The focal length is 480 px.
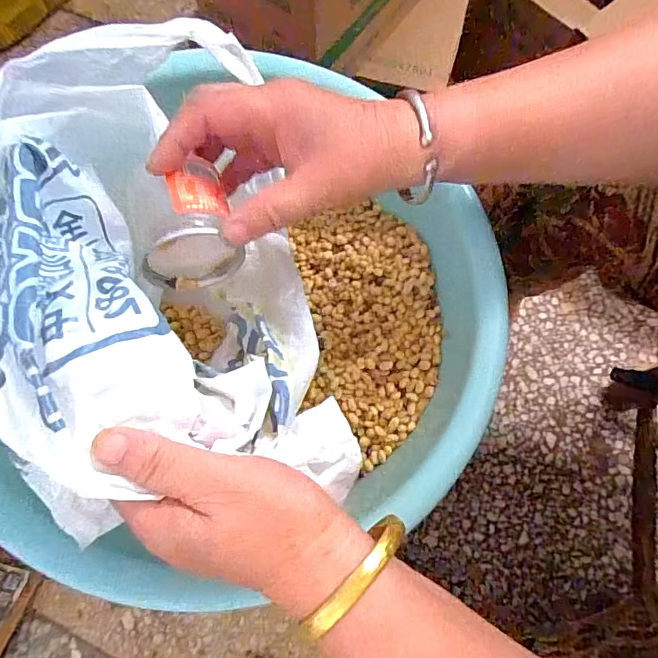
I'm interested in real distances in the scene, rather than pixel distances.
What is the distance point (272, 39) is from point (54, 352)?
20.93 inches

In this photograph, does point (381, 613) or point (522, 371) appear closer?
point (381, 613)

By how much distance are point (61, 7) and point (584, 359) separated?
122.1 cm

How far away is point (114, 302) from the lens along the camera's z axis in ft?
0.728

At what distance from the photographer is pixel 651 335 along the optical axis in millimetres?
770

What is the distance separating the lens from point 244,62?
0.298 metres

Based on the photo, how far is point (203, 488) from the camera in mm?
183

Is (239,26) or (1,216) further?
(239,26)

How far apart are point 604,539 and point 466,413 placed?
52.4 cm

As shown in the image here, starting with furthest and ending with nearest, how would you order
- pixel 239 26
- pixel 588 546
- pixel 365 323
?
pixel 588 546
pixel 239 26
pixel 365 323

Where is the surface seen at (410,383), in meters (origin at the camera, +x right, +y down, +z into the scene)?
(0.063, 0.042, 0.368)

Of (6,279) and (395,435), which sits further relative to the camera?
(395,435)

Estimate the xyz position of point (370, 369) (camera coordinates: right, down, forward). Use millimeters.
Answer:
(32, 31, 367)

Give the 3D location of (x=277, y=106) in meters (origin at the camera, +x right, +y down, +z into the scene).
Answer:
(-0.025, -0.107, 0.230)

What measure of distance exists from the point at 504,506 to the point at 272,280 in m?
0.555

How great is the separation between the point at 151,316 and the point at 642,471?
2.532 feet

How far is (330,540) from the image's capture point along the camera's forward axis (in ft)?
0.616

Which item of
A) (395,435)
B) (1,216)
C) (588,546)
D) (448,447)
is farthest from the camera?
(588,546)

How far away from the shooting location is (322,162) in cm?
23.1

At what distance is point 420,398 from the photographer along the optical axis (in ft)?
1.184

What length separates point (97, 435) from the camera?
0.191 metres

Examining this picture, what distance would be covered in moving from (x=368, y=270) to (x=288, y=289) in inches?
4.26

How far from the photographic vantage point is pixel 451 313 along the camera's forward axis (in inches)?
14.38
